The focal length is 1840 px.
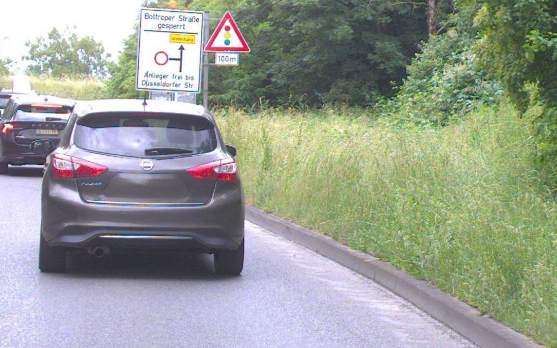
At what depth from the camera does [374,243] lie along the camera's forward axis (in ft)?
57.4

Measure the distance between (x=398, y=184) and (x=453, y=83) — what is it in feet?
72.1

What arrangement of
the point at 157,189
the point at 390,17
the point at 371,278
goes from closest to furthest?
the point at 157,189 → the point at 371,278 → the point at 390,17

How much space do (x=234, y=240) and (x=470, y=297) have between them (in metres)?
2.80

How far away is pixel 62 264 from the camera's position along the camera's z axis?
15673 millimetres

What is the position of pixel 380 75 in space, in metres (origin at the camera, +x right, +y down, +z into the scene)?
(2.99, -2.87, 53.71)

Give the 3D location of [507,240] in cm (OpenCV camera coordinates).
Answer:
(161, 47, 1290)

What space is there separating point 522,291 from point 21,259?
21.7 ft

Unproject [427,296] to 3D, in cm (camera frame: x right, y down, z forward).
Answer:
(115, 94, 1416)

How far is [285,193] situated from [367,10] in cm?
3730

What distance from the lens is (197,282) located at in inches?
615

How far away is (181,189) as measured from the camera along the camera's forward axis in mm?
15346

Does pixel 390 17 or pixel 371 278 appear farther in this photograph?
pixel 390 17

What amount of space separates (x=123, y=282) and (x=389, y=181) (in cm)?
385

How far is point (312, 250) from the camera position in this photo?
62.7ft

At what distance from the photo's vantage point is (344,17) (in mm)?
51580

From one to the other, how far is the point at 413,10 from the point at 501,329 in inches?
1846

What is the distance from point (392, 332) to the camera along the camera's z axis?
41.3 ft

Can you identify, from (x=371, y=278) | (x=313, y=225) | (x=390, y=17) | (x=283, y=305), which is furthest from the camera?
(x=390, y=17)

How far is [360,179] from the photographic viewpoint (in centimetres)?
1941

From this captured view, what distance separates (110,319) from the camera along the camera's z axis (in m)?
13.1

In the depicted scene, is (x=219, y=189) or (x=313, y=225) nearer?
(x=219, y=189)

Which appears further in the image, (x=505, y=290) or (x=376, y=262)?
(x=376, y=262)
